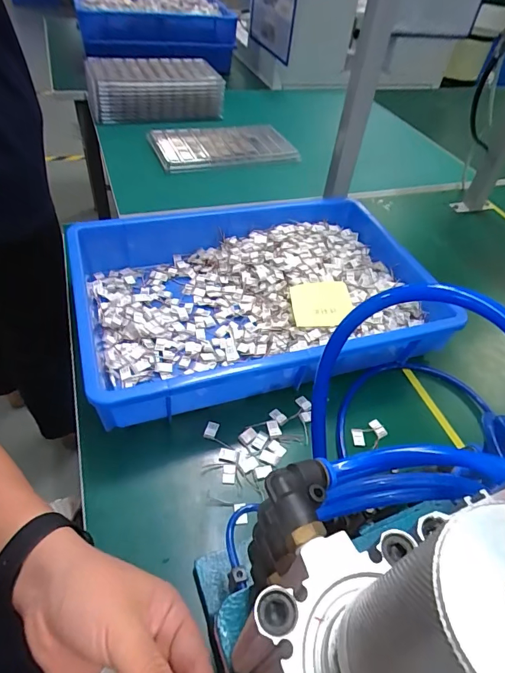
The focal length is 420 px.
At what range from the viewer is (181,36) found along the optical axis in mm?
1172

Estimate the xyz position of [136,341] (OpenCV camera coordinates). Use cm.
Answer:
(-14.0, 0.6, 51.0)

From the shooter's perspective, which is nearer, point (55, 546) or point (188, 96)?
point (55, 546)

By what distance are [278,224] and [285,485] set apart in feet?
1.81

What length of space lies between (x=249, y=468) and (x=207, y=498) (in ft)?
0.17

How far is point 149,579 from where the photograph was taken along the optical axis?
286 millimetres

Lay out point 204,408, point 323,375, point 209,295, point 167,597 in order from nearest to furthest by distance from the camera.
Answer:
1. point 323,375
2. point 167,597
3. point 204,408
4. point 209,295

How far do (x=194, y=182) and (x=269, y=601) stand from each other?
2.897ft

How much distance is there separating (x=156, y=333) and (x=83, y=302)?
0.309ft

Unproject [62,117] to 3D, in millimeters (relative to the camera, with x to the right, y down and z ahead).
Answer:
(-553, -639, 1224)

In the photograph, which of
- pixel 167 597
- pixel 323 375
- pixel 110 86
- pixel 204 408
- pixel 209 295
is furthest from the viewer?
pixel 110 86

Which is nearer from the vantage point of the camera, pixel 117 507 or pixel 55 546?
pixel 55 546

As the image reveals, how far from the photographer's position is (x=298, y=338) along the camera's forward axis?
50.6 cm

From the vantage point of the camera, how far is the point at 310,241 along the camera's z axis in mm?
626

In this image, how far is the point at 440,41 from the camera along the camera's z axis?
4.235ft

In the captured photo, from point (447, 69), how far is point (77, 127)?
46.17 inches

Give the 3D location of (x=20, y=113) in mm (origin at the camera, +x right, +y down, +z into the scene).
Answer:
(-363, -348, 656)

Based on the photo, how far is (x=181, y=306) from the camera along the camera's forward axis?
56.5cm

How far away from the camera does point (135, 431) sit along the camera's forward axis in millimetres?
439

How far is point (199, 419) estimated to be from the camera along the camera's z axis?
1.497 ft

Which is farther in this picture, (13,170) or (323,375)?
(13,170)

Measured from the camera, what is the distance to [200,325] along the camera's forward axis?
546mm

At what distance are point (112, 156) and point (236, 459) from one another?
826 millimetres
